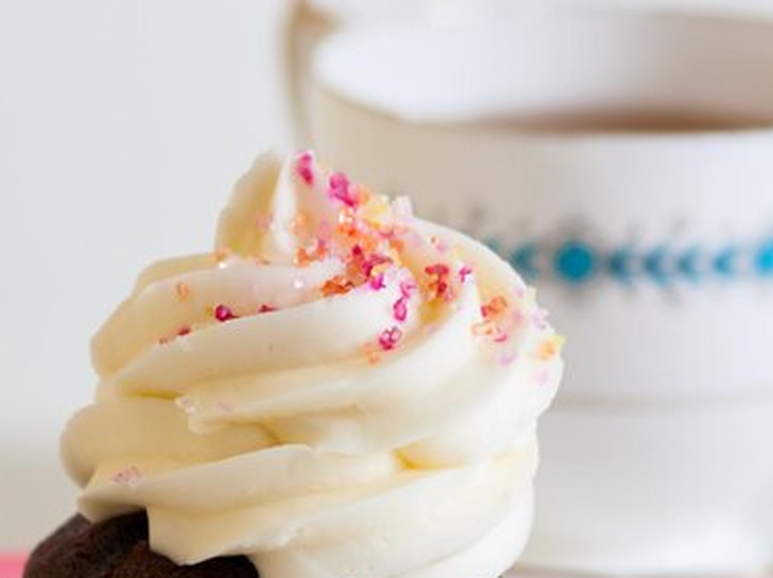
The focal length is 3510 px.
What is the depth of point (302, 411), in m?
0.441
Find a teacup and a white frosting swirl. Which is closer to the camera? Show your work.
Teacup: pixel (654, 241), depth ≈ 57.5 cm
White frosting swirl: pixel (323, 398), depth ≈ 44.0 cm
Comparison: 44.0 < 57.5
Answer: white frosting swirl
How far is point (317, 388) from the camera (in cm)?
44.0
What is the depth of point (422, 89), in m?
0.627
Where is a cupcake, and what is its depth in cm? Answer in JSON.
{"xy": [281, 543], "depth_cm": 43.9}
